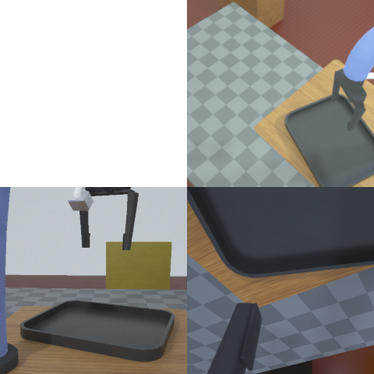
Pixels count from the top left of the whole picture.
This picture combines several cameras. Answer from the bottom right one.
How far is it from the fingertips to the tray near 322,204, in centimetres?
17.0 cm

